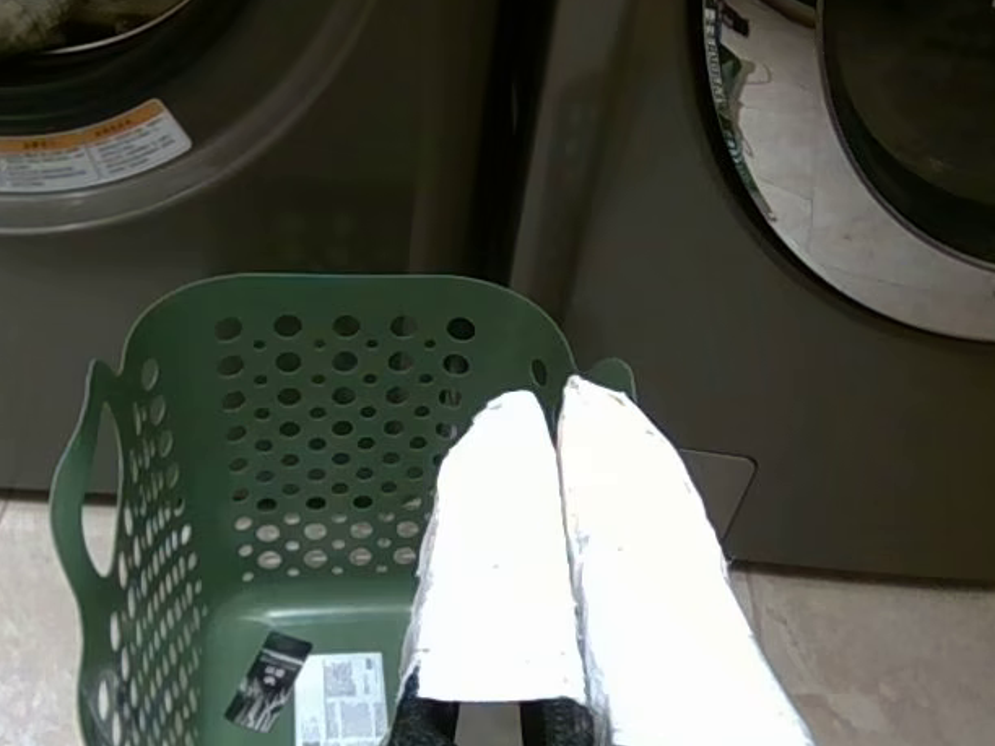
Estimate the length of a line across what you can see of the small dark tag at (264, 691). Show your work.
Real span ~ 8.2 cm
Edge pixels: (245, 727), (293, 638)
Apparent span = sqrt((293 - 245)**2 + (727 - 638)**2) = 101 px
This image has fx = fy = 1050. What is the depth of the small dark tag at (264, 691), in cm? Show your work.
Depth = focal length * real span / apparent span = 1050 * 8.2 / 101 = 85.2 cm
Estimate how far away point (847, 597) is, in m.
0.96
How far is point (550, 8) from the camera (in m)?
0.63
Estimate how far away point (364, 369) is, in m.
0.74
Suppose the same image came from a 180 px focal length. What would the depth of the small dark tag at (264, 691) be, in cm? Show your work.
Depth = focal length * real span / apparent span = 180 * 8.2 / 101 = 14.6 cm
